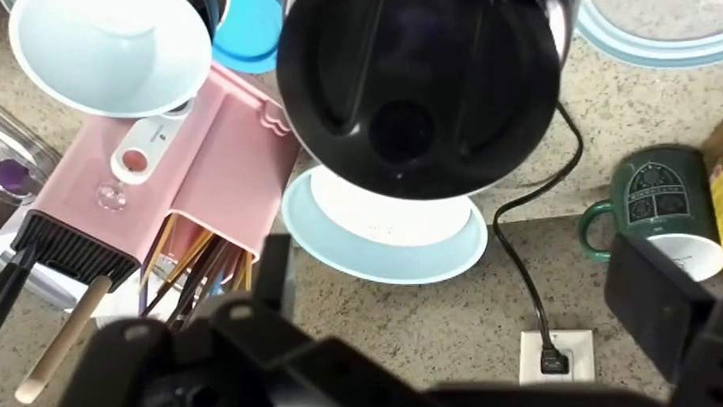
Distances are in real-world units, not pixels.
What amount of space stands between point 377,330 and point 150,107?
375 millimetres

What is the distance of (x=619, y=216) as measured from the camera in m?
0.570

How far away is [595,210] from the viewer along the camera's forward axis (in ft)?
2.043

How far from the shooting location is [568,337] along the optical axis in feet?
2.001

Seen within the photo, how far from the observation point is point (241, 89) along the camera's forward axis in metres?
0.608

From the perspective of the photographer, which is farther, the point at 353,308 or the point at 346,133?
the point at 353,308

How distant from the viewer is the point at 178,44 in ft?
1.641

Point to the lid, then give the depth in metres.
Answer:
(420,72), 0.230 metres

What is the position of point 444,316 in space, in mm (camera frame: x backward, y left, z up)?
(-686, -97, -132)

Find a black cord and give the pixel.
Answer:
[525,275]

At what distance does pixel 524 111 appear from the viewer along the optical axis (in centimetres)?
23.5

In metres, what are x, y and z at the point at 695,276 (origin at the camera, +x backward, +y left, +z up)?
(-0.560, -0.314, -0.069)

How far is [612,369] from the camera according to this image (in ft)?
1.901

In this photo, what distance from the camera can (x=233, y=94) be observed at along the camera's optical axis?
608 mm

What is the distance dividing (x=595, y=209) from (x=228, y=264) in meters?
0.386

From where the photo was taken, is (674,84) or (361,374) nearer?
(361,374)

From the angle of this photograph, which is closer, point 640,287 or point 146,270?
point 640,287

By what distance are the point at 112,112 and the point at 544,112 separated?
0.392 meters

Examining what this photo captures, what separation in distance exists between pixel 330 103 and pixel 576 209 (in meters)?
0.513
